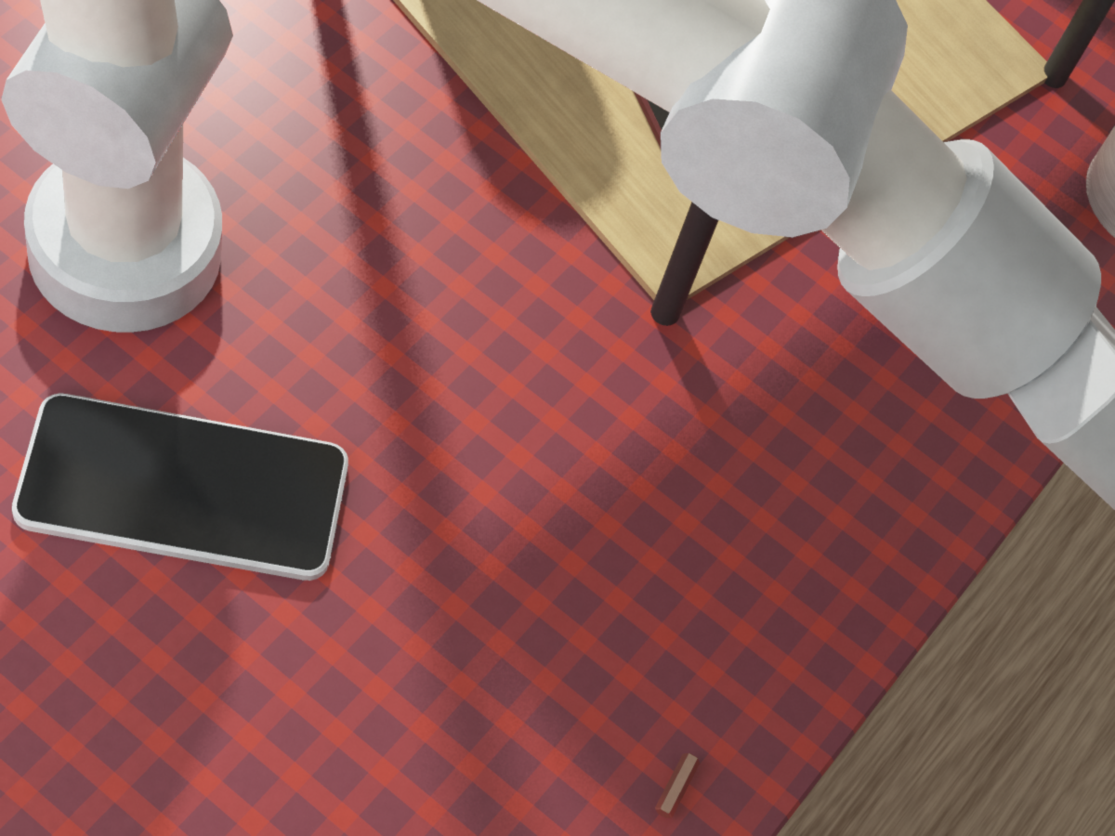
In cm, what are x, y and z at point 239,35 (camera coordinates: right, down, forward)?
(-16.6, -20.0, 109.2)

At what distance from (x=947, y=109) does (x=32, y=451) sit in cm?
52.3

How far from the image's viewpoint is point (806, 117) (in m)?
0.705

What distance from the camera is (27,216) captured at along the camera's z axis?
3.216 ft

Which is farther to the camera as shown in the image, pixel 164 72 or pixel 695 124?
pixel 164 72

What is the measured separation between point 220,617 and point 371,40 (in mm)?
339

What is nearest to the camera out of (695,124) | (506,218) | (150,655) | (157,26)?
(695,124)

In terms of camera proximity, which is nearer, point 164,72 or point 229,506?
point 164,72

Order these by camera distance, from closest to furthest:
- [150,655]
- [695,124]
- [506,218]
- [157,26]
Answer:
[695,124]
[157,26]
[150,655]
[506,218]

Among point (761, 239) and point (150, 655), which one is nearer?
point (150, 655)

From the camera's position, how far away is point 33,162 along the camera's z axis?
1034 mm

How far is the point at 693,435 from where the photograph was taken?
40.15 inches

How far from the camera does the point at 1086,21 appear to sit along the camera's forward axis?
111.9 cm

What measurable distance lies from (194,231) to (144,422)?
0.095 metres

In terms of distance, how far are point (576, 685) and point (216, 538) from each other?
0.176 m

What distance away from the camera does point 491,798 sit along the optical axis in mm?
914

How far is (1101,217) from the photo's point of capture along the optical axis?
112.3cm

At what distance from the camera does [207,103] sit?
3.504ft

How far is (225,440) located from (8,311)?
125 millimetres

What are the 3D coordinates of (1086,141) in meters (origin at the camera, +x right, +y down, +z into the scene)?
(0.292, -0.152, 1.152)

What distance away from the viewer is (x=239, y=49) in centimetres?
108.8

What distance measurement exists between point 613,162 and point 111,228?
0.273 metres

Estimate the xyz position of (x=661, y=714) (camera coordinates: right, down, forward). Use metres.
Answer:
(0.047, 0.134, 0.946)
